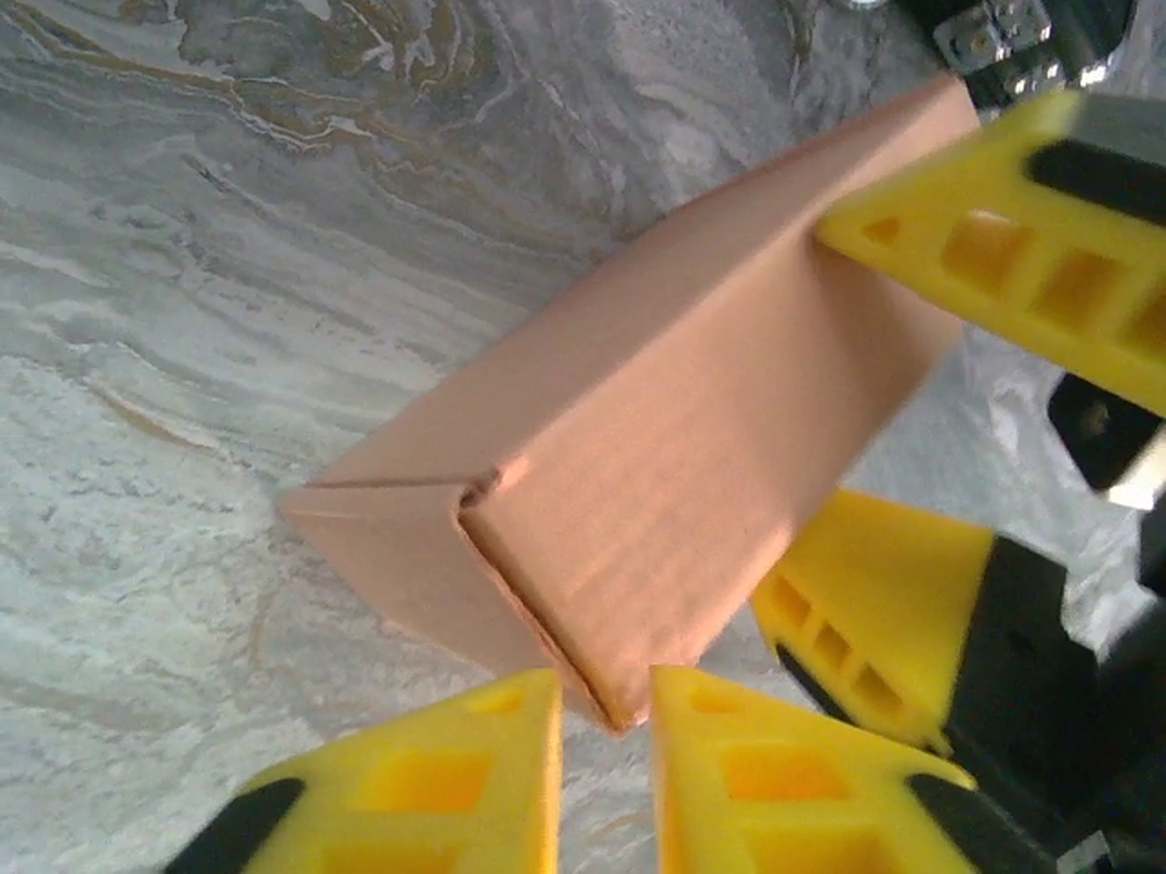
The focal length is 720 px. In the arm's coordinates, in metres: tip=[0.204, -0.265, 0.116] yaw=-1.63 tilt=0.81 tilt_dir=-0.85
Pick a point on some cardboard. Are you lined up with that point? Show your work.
Cardboard: pixel (576, 508)
Where the gripper would land, going straight down: (594, 704)
Offset right in the image ≈ -0.004 m
Offset up in the image ≈ 0.026 m
Image right, in the arm's axes = (cos(yaw), sin(yaw)) = (cos(-1.63), sin(-1.63)) = (-0.059, -0.998)
Image up, in the arm's axes = (-sin(yaw), cos(yaw)) = (0.998, -0.059)
Move = offset right × image right + offset up × image up = -0.004 × (-0.059, -0.998) + 0.026 × (0.998, -0.059) = (0.026, 0.002) m
Target = tip + move = (0.204, -0.265) + (0.026, 0.002) = (0.230, -0.263) m
Distance to move = √(0.026² + 0.002²) = 0.026 m
Lined up (within 0.02 m)? 0.026 ≥ 0.02, so no
